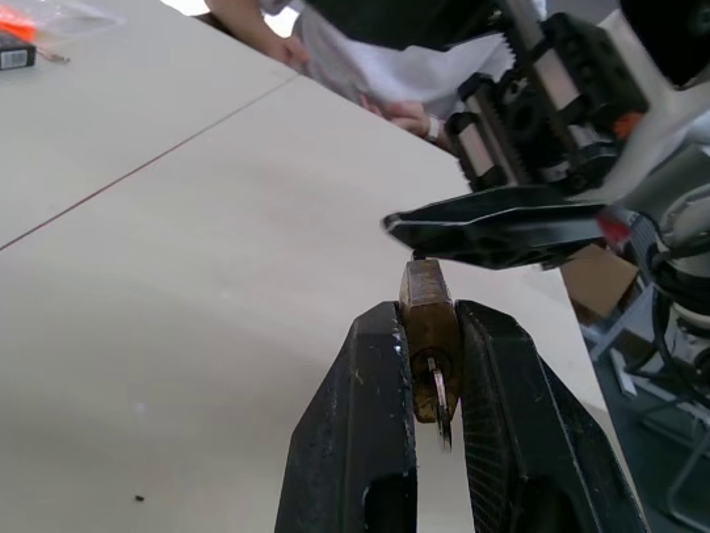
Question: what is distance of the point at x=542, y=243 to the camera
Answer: Roughly 12.8 centimetres.

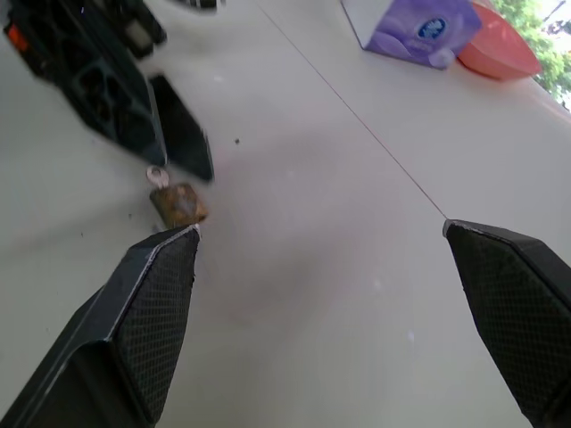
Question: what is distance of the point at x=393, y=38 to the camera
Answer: Roughly 38.4 centimetres.

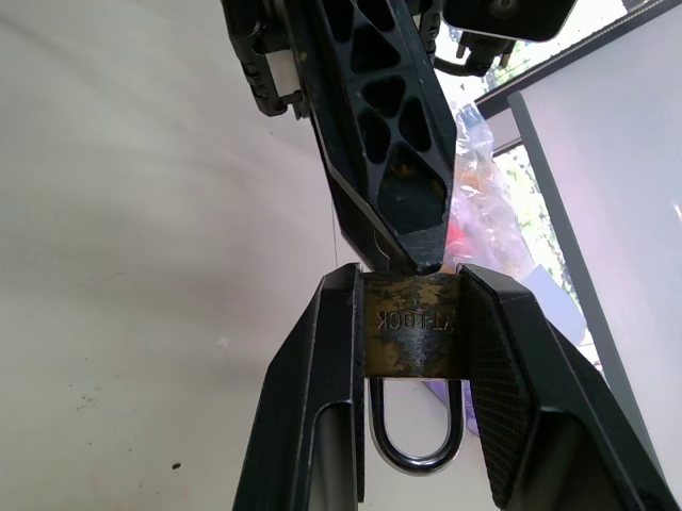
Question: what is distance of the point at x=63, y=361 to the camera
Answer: Roughly 15.4 centimetres.

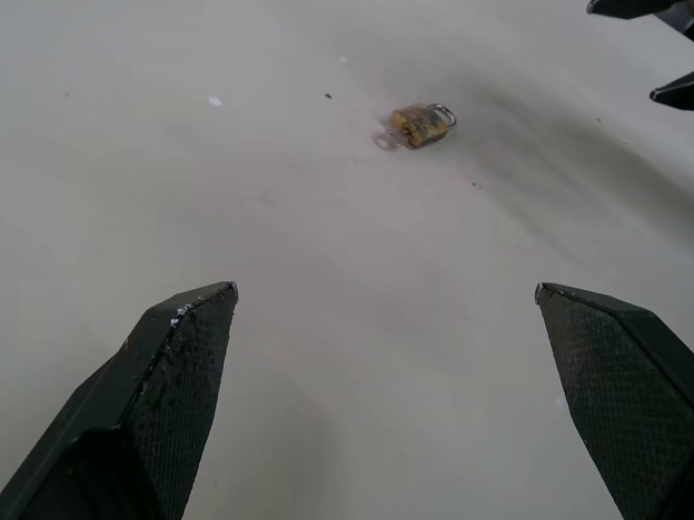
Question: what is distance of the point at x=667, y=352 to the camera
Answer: Roughly 6.5 centimetres.

